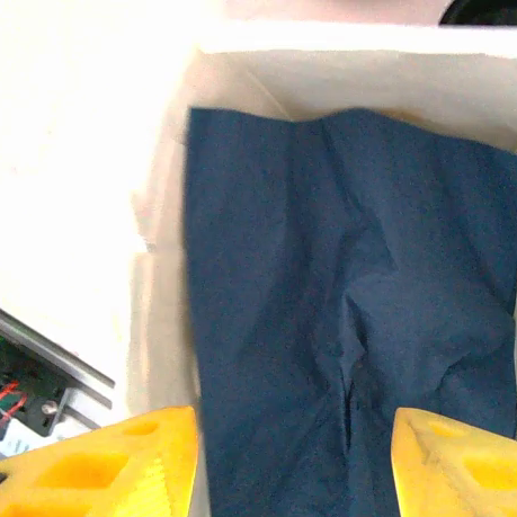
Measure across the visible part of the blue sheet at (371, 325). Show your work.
True span ≈ 13.0 cm
Endpoints: (190, 324), (513, 327)
Span in pixels = √((513 - 190)² + (327 - 324)²) = 323 px
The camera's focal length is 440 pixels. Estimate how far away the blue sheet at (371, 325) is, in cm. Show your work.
Depth = focal length · true span / span in pixels = 440 · 13.0 / 323 = 17.7 cm
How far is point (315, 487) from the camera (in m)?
0.18
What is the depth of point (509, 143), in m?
0.20
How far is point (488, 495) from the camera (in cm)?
6.0
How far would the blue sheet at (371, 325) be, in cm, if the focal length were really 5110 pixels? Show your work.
Depth = focal length · true span / span in pixels = 5110 · 13.0 / 323 = 205.7 cm
